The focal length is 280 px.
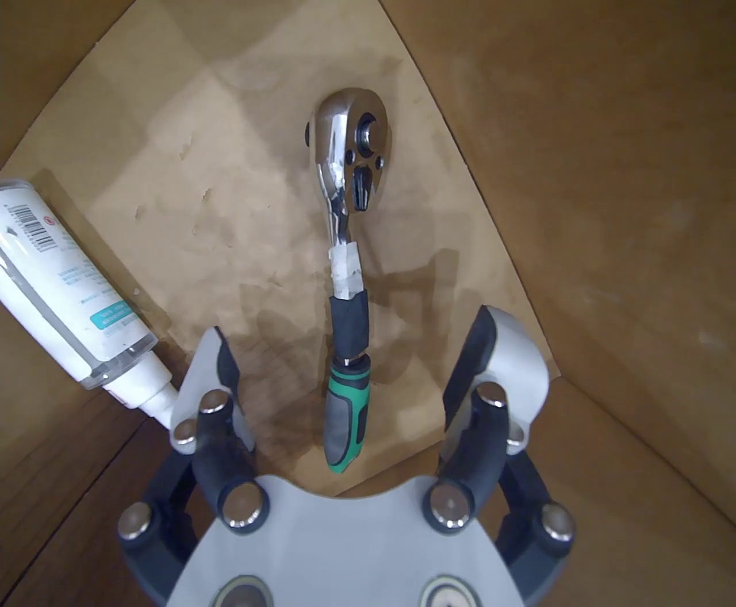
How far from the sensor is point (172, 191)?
130 mm

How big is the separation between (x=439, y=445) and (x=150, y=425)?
193 mm

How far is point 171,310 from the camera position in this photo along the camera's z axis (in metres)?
0.153

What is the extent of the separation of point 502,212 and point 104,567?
0.249m

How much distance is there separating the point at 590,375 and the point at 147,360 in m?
0.236

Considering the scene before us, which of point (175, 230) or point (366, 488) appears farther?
point (366, 488)

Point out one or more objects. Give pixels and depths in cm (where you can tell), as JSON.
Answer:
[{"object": "ratchet wrench", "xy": [348, 287], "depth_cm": 12.6}, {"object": "white tube", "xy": [69, 287], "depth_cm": 11.5}, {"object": "cardboard box", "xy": [604, 202]}]

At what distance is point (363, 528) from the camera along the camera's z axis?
55 millimetres

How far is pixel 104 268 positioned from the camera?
14.1cm

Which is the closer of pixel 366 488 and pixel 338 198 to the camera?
pixel 338 198

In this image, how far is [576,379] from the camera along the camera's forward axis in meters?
0.164

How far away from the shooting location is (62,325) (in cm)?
11.4

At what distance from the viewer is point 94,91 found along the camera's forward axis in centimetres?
11.0

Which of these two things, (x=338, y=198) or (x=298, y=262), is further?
(x=298, y=262)

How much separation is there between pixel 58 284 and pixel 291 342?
0.355ft

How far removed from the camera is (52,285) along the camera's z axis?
0.363 feet

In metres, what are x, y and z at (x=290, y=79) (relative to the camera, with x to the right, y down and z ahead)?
(-0.030, -0.098, 0.116)

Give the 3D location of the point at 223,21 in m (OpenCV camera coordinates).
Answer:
(-0.057, -0.119, 0.106)
